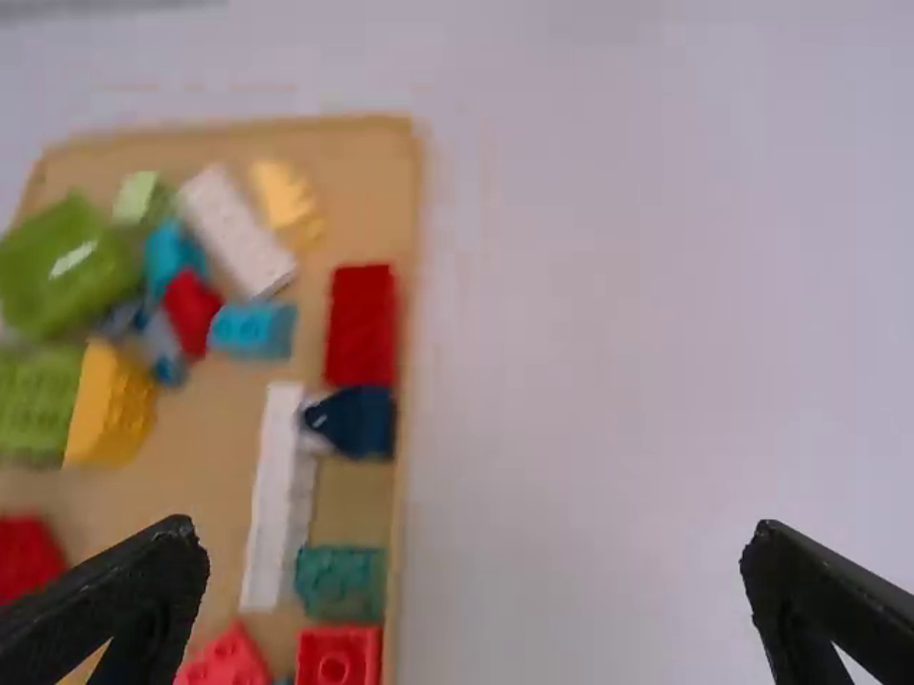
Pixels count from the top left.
(1) Dragging the yellow block seen at (112,420) to the right in the image: toward the centre or away from the centre?
Solution: Toward the centre
(2) To get the yellow block seen at (112,420) sliding away from the teal block seen at (340,581), which side of it do I hit, left or right, camera view?
Solution: Right
